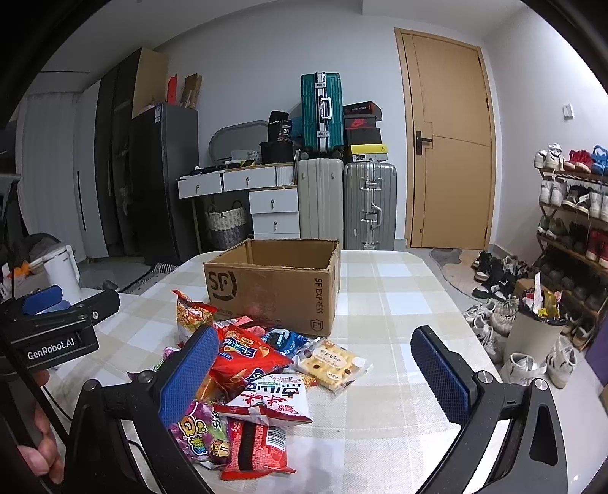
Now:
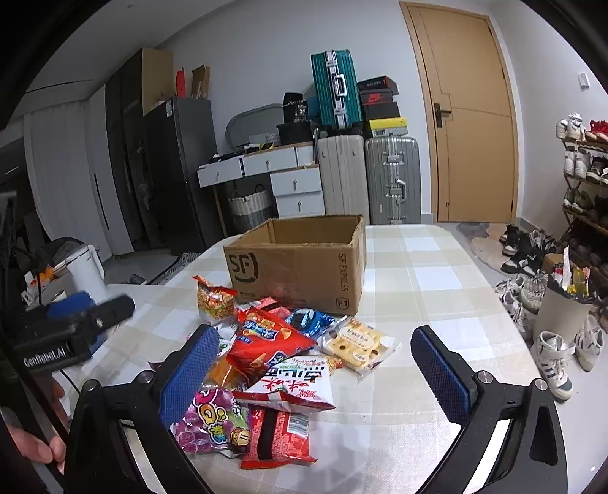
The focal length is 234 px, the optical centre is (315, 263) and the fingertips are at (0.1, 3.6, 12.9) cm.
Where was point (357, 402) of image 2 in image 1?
[331, 418]
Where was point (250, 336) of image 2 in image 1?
[231, 353]
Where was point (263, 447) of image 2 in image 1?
[243, 459]
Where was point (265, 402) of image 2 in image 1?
[244, 416]
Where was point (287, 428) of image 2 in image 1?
[266, 441]
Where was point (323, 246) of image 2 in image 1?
[301, 269]
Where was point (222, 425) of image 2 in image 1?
[202, 437]
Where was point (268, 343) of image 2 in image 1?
[247, 360]
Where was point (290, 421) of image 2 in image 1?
[268, 435]
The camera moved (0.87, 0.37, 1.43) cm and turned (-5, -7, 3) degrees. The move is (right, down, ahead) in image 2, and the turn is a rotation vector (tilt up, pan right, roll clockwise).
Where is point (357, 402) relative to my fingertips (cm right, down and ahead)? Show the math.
In image 1: (331, 418)
Lens distortion: too large to triangulate
Depth ≈ 19.9 cm
Right of the camera ≈ 4.1 cm
Down from the camera ≈ 13.7 cm
Offset = (right, down, depth) - fingertips = (4.1, 13.7, 19.9) - (0.1, 3.6, 12.9) = (4.0, 10.1, 7.0) cm
Is that point where the fingertips would close? no
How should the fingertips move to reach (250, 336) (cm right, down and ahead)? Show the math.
In image 1: (231, 353)
Lens distortion: too large to triangulate
Depth ≈ 20.6 cm
Right of the camera ≈ -6.1 cm
Down from the camera ≈ 6.9 cm
Offset = (right, down, depth) - fingertips = (-6.1, 6.9, 20.6) - (0.1, 3.6, 12.9) = (-6.2, 3.3, 7.7) cm
Is that point where the fingertips would close? no
